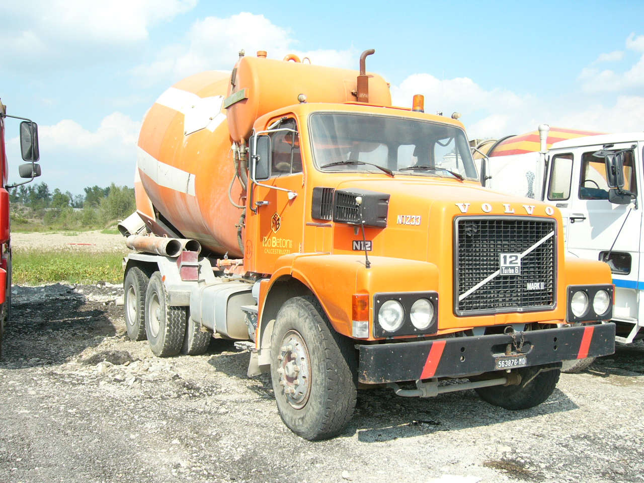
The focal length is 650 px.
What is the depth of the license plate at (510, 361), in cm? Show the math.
Opposite edges: (495, 363), (526, 361)
True size ≈ 22.4 cm
Size in pixels = √((526 − 495)² + (363 − 361)²) = 31 px
Depth = focal length × true size / size in pixels = 650 × 22.4 / 31 = 469.7 cm
